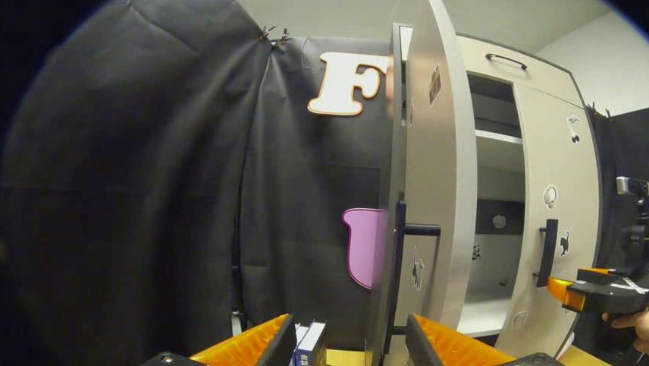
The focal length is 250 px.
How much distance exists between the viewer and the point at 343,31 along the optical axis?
0.839 meters

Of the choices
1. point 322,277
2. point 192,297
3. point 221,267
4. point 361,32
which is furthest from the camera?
point 361,32

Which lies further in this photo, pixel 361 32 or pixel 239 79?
pixel 361 32

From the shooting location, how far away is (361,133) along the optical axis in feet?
2.449

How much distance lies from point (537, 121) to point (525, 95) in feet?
0.236

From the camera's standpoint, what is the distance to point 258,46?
2.428 ft

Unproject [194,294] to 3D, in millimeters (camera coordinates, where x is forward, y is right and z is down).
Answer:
(516, -360, 316)

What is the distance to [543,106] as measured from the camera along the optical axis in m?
0.338

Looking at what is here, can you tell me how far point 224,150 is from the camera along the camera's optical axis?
0.631 m

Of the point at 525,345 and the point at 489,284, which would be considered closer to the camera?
the point at 525,345

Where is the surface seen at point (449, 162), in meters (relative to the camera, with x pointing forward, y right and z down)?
(0.156, 0.087, -0.019)

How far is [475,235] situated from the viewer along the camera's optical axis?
58.3 centimetres

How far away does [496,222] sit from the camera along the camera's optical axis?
579mm

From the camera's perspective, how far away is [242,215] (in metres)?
0.671

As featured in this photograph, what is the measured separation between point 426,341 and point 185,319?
66.3 cm

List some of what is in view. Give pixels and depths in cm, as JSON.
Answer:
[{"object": "black handle", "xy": [412, 229], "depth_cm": 16.4}]

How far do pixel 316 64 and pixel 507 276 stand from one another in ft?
3.459

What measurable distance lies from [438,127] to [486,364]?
0.649ft
